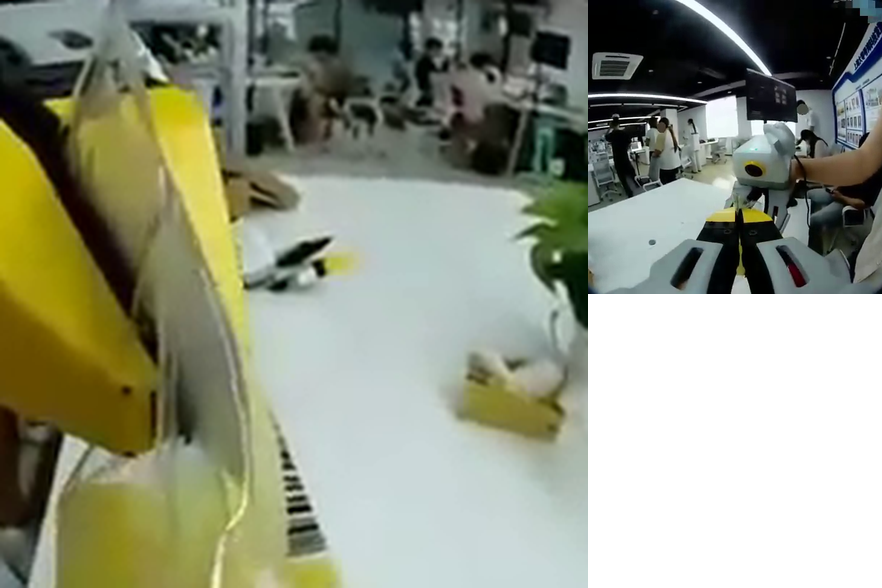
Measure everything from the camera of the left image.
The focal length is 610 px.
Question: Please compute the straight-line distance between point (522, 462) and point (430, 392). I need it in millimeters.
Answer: approx 161 mm

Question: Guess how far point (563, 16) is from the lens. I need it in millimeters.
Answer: Its depth is about 5206 mm.

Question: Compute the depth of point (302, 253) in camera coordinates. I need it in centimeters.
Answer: It's 106.2 cm away.

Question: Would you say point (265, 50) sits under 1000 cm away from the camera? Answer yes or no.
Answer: Yes

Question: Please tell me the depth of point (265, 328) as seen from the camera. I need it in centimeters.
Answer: 89.5 cm from the camera.

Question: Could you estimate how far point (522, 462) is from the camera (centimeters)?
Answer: 65.1 cm, roughly.

